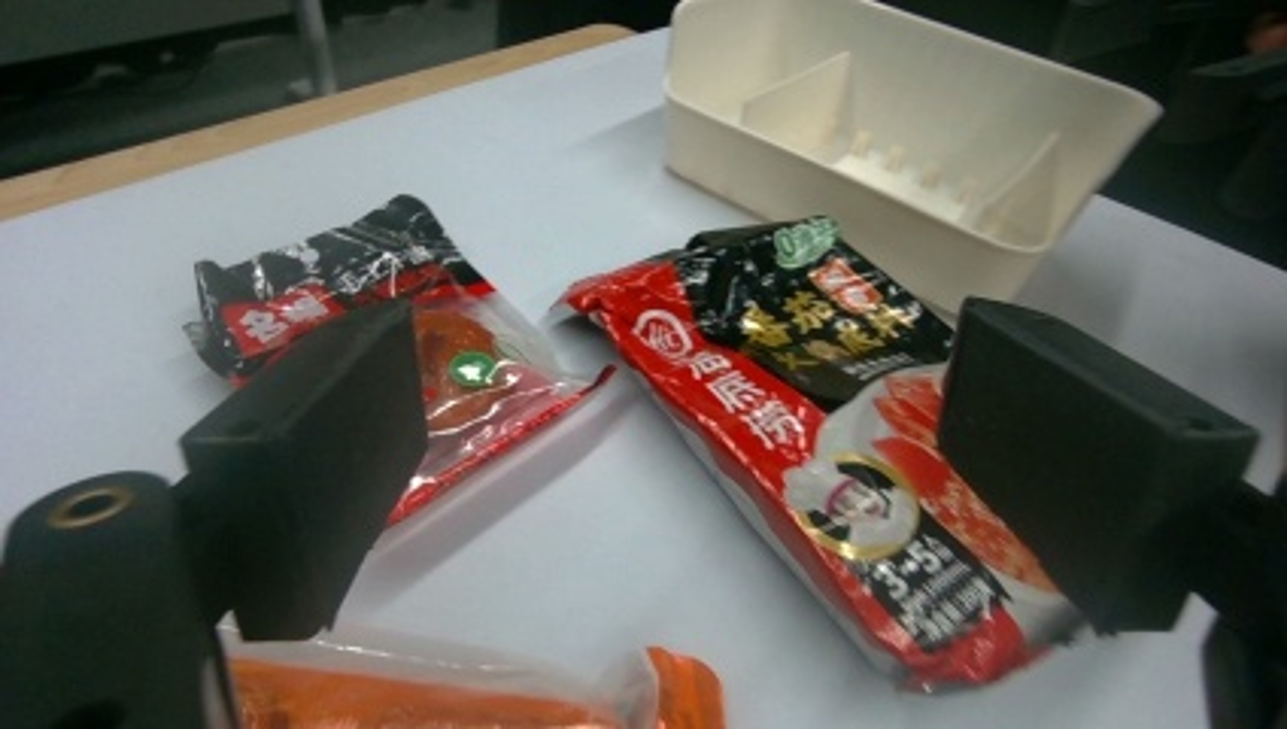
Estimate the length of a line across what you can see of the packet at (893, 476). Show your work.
True span ≈ 21.8 cm
Endpoints: (692, 237), (1040, 650)
Span in the image = √((1040 − 692)² + (650 − 237)²) = 540 px
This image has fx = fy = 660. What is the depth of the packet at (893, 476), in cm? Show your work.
Distance = focal length × true span / span in the image = 660 × 21.8 / 540 = 26.6 cm
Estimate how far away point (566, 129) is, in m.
0.437
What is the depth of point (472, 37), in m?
2.231
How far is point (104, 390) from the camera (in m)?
0.243
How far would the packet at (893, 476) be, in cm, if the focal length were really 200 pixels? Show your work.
Distance = focal length × true span / span in the image = 200 × 21.8 / 540 = 8.1 cm
